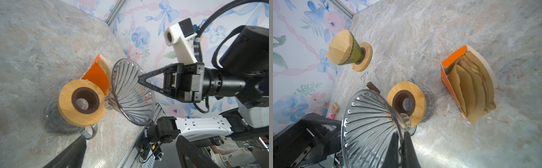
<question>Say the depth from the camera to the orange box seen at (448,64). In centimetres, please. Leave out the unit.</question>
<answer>18.4</answer>
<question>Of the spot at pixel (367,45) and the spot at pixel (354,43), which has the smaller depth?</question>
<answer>spot at pixel (354,43)</answer>
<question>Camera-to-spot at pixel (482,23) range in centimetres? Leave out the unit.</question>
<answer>26.6</answer>
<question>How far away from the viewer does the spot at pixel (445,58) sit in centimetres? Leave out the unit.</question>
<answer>29.8</answer>
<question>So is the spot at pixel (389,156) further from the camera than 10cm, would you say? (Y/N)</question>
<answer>N</answer>
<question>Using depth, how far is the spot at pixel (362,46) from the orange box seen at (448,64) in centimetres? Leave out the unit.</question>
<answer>27.9</answer>
